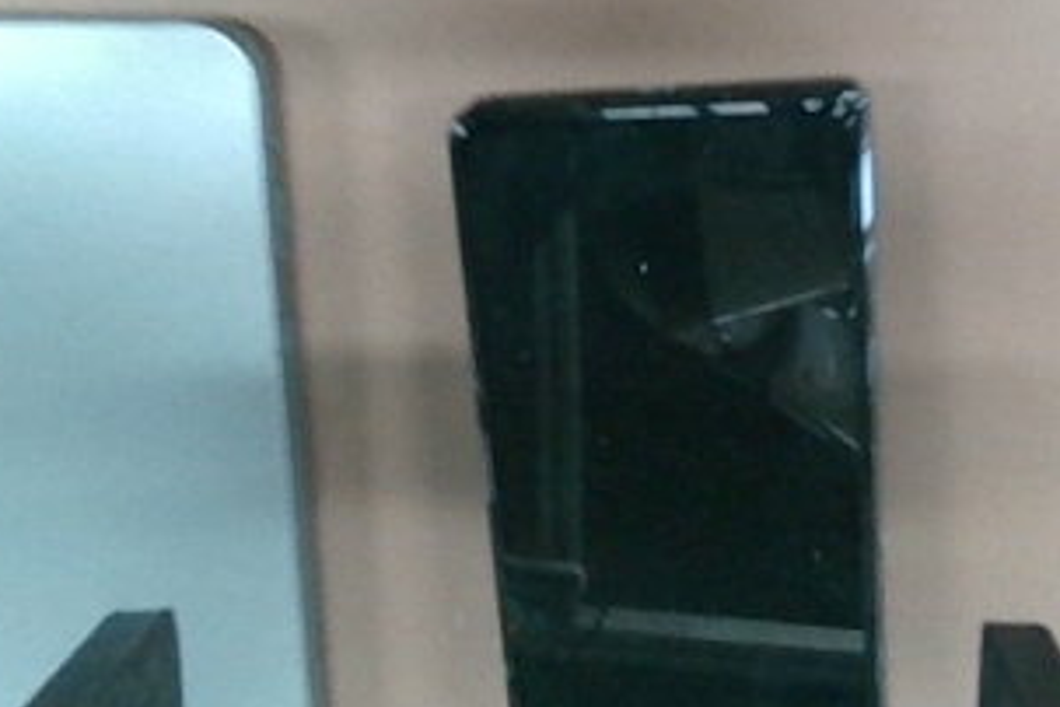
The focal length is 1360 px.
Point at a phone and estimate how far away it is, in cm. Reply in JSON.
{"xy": [676, 516], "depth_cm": 23.7}
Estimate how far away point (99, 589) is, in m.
0.258
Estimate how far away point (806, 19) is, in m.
0.232
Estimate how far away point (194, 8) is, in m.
0.237
